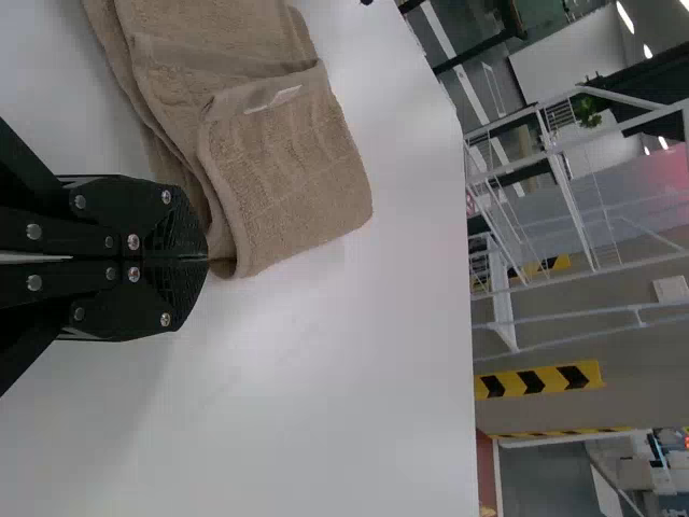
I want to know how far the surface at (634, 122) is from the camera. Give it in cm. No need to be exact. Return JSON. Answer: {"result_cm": 120}
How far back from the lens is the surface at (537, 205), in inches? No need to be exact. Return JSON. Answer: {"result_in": 98}
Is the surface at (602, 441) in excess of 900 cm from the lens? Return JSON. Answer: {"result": false}
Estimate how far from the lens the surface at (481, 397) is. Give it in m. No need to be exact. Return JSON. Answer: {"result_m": 2.17}
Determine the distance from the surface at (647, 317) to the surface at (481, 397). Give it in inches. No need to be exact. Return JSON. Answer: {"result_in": 33}
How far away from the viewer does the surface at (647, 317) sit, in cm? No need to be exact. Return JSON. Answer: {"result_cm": 185}
